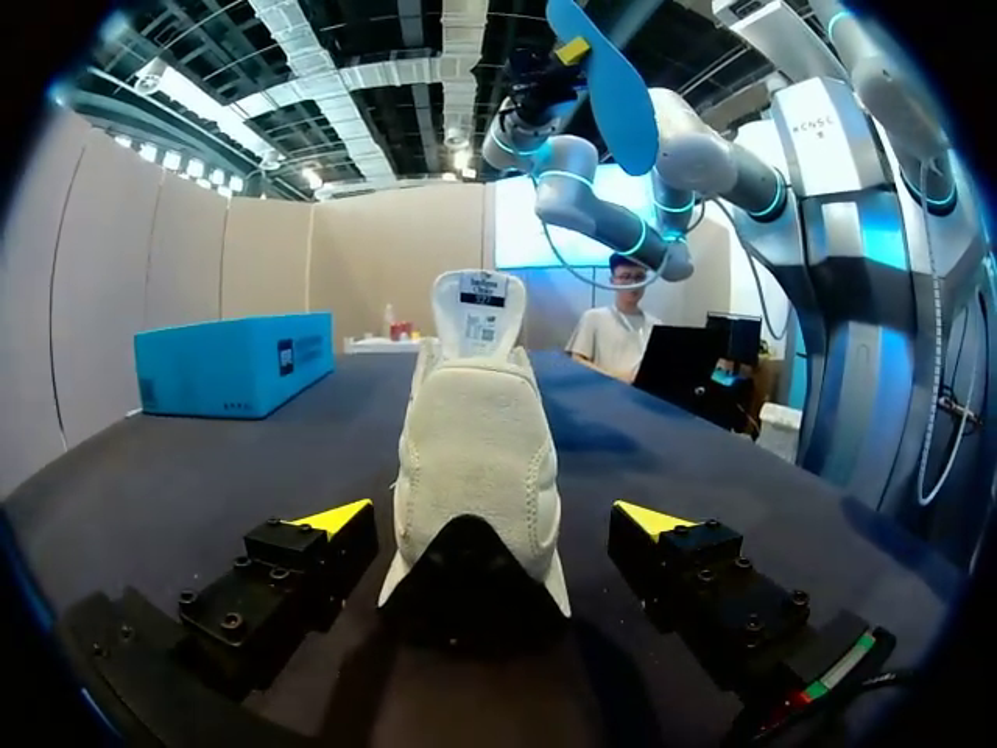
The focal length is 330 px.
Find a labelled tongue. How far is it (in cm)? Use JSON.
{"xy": [479, 304], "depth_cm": 25.1}
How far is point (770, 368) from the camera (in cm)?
195.1
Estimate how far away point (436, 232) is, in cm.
225.8
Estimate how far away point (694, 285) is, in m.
2.311
